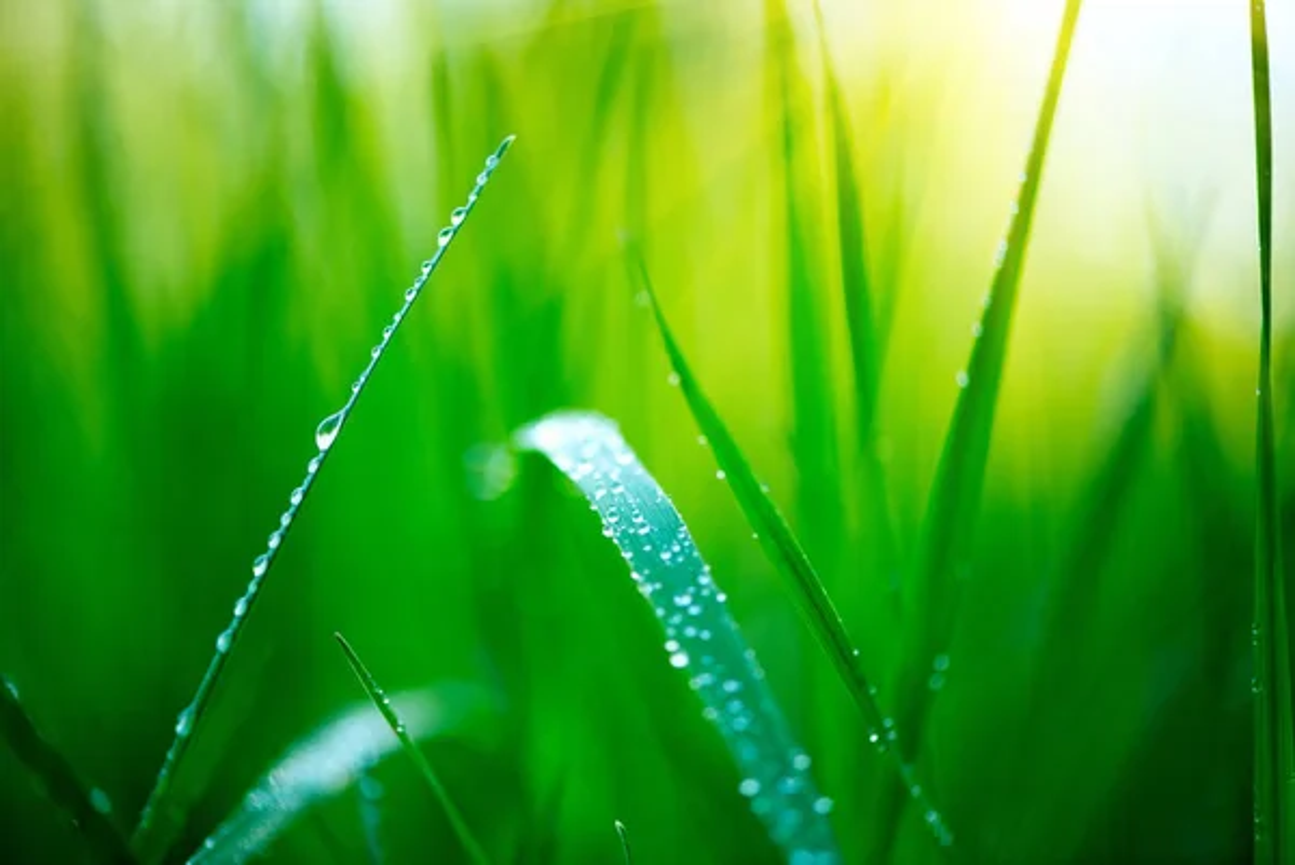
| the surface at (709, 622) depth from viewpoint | 16.0 cm. |
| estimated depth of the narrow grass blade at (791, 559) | 15.3 cm. |
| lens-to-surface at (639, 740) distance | 19.7 cm. |
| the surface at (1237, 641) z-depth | 20.3 cm. |
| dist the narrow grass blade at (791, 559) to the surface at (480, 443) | 8.6 cm. |
